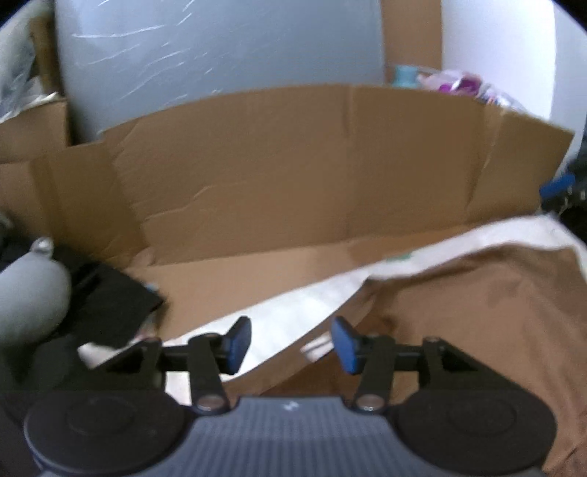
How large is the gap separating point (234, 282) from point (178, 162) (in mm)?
166

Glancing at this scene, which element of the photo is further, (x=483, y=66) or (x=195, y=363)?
(x=483, y=66)

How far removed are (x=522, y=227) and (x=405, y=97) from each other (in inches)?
11.66

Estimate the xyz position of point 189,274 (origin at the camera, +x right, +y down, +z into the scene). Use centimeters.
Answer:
(-13.8, 2.2, 36.5)

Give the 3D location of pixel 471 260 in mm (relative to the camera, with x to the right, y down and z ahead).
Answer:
(233, 2, 294)

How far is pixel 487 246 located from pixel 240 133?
35.1cm

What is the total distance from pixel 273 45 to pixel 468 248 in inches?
13.97

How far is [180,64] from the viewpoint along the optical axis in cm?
22.6

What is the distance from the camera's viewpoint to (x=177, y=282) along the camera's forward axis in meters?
0.35

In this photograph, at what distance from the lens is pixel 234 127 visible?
27.1cm

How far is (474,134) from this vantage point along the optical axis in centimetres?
27.7

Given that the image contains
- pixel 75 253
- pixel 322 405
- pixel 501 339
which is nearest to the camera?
pixel 322 405

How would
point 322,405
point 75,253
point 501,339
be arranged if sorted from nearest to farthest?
point 322,405, point 501,339, point 75,253

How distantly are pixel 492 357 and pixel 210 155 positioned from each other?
374 millimetres

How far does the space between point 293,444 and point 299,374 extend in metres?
0.18

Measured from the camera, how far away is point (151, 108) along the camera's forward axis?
0.25m

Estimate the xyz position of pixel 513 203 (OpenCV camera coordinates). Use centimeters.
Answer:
(37.6, -9.3, 33.7)

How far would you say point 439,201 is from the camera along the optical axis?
35.0 cm

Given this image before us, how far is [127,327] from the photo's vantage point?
0.864ft

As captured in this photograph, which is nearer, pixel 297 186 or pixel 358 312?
pixel 358 312

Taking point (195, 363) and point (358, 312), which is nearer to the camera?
point (195, 363)

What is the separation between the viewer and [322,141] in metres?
0.29

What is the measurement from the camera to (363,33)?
0.816 ft
